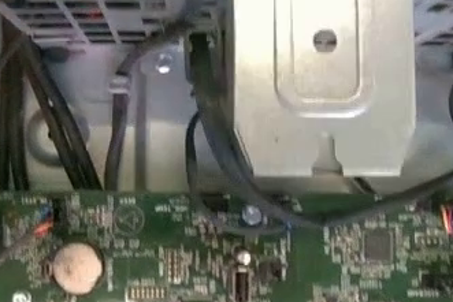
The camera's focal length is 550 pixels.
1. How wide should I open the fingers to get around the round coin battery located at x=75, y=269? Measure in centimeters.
It measures about 2.0cm.
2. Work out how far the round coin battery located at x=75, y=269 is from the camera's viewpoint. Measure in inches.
Roughly 8.5in from the viewpoint.
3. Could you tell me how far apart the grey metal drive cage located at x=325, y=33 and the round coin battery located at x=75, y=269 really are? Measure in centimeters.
13.4cm or so.
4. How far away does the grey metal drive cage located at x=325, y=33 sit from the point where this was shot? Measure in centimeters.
Close to 14.4cm.
